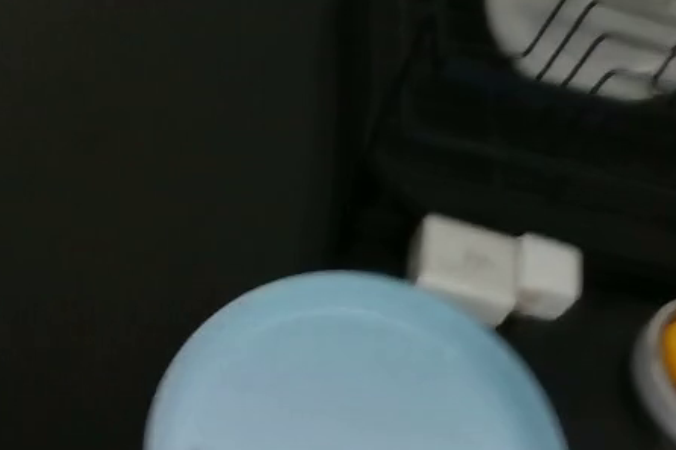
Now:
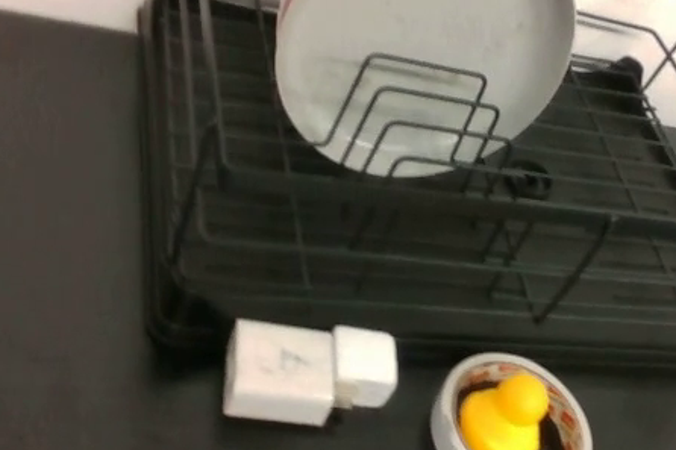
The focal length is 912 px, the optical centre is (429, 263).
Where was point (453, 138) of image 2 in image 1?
[660, 63]
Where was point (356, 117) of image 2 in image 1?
[563, 30]
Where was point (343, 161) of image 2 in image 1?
[543, 74]
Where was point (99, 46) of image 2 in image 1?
out of view
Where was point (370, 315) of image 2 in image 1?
[559, 229]
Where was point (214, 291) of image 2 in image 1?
[409, 183]
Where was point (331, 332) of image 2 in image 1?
[518, 239]
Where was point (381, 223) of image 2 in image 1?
[572, 143]
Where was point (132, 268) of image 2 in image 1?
[329, 155]
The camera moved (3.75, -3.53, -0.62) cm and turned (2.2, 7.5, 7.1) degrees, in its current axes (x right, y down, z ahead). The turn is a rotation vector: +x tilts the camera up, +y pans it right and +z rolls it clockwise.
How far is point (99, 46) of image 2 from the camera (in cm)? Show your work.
Same point in image 1: out of view, so can't triangulate
Depth: about 66.5 cm
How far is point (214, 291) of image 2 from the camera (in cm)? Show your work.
Same point in image 1: (409, 183)
Lens distortion: small
Without the rotation = (409, 183) rotated by (-2.2, -7.5, -7.1) degrees = (281, 228)
Parallax in x = 281 - 214 = 67 px
Pixels from centre = 281 - 429 = -148 px
Depth = (focal length * move right - pixels from centre * move ahead) / parallax = (912 * 3.75 - (-148) * (-0.62)) / 67 = (3420 - 91.76) / 67 = 3328.24 / 67 = 49.7 cm
